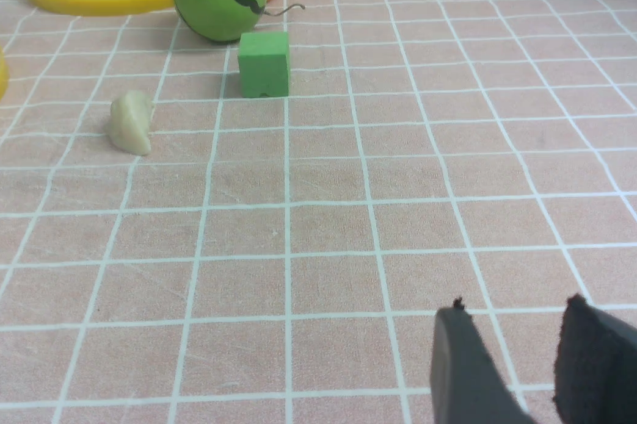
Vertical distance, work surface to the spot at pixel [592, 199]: 0.0 centimeters
